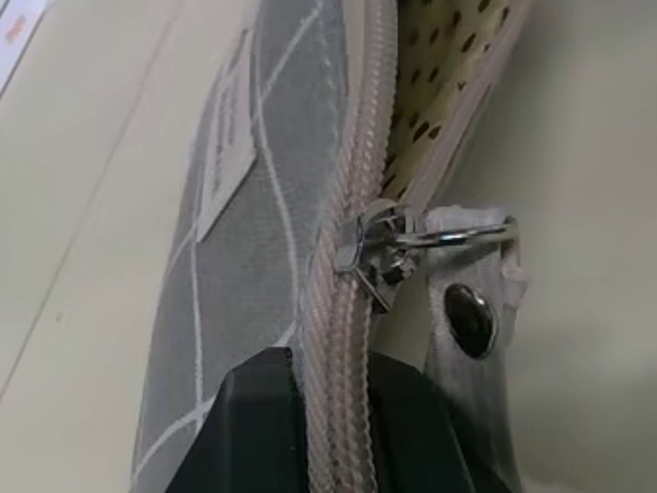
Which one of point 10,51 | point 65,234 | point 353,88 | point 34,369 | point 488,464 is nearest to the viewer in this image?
point 488,464

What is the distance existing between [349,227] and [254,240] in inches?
2.06

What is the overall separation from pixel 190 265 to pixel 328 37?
0.058 metres

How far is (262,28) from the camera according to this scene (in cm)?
14.9

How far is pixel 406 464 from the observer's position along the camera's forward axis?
0.067 m

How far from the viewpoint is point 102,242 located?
0.933ft

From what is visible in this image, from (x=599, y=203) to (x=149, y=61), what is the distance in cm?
26.5

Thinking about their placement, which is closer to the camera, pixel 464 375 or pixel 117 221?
pixel 464 375

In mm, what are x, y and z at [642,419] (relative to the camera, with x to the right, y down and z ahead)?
(42, 24, 108)

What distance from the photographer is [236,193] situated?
0.139 meters

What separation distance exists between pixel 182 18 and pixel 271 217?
0.255m

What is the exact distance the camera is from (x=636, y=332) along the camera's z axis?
0.116 meters

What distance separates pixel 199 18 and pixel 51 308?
0.463 ft

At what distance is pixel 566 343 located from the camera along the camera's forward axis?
123 mm

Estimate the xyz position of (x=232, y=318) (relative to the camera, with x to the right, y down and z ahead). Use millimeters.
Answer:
(-16, 12, 128)

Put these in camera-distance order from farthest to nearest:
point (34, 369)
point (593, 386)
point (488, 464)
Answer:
point (34, 369) > point (593, 386) > point (488, 464)

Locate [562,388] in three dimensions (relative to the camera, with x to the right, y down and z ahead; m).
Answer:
(0.035, 0.022, 0.119)

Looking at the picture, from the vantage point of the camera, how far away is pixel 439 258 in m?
0.078

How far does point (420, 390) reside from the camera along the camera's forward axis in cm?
7.7

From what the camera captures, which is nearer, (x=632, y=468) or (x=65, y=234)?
(x=632, y=468)

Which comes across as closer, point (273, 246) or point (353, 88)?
point (353, 88)

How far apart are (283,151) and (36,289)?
0.710ft

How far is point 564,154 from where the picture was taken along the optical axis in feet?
0.478
